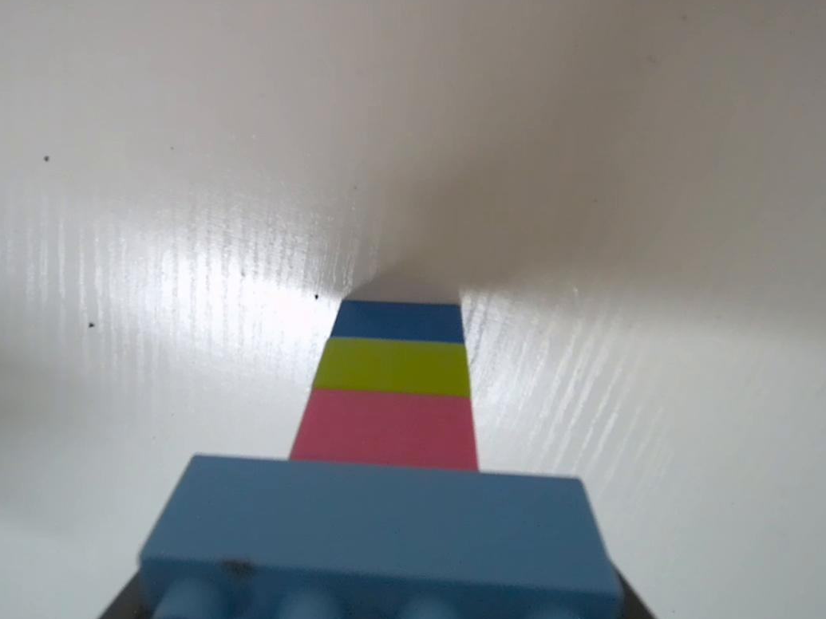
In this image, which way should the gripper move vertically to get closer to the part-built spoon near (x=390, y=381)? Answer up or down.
Up.

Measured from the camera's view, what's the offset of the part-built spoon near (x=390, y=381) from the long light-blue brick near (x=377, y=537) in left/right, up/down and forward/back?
0.4 centimetres right, then 1.0 centimetres up, then 4.1 centimetres forward.

